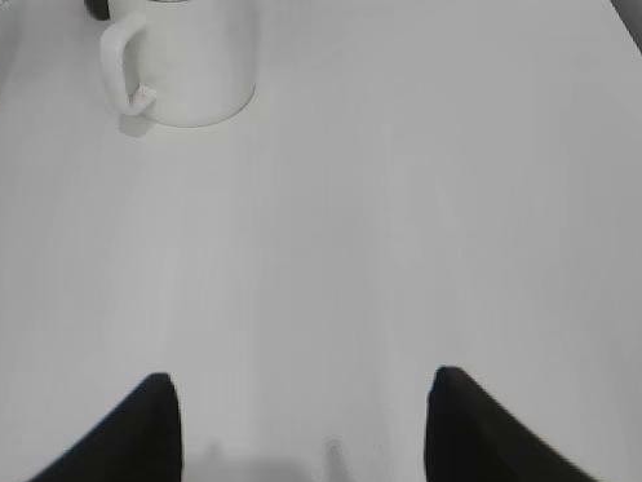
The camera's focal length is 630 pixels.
**In this picture, the white mug is left of the gripper or right?**
Left

**if the hand moves 4.8 inches straight ahead, does it still fall short of the white mug
True or false?**
True

**Does the robot need to move its hand up or down, as its camera sees things, to point at the white mug?**
Up

